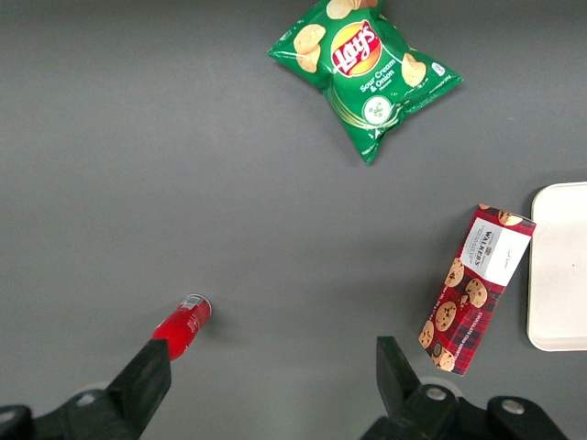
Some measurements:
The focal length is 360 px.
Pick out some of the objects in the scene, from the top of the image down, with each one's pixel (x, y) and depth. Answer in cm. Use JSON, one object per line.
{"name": "green chip bag", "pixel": [368, 73], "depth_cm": 46.9}
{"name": "red cookie box", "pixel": [495, 242], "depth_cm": 46.7}
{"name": "white tray", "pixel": [557, 315], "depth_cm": 56.1}
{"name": "red bottle", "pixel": [180, 329], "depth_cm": 48.1}

